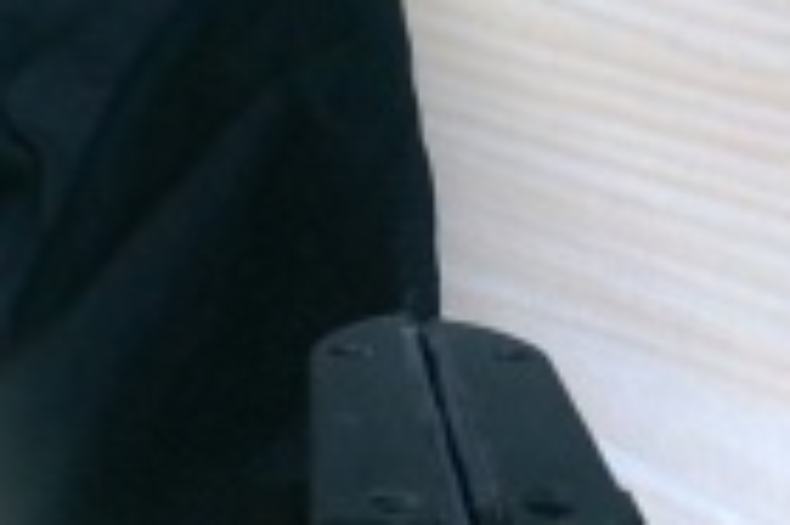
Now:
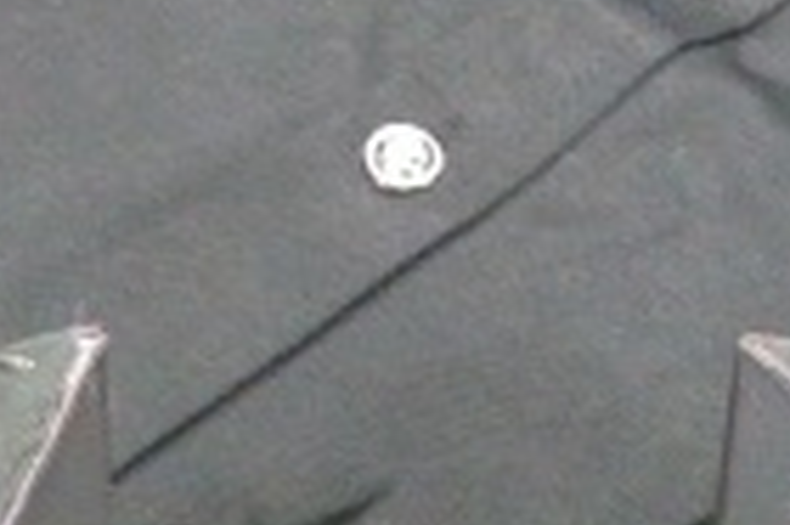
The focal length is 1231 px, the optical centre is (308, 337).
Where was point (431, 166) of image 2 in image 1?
out of view
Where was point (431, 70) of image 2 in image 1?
out of view
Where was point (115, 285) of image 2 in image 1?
out of view
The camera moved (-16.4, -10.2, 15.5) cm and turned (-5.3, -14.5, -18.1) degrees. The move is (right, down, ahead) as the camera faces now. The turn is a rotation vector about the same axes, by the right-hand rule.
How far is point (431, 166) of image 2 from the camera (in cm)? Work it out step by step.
In image 1: out of view, so can't triangulate
Depth ≈ 17.8 cm
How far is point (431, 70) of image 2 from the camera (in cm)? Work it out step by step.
In image 1: out of view, so can't triangulate
Depth ≈ 18.9 cm
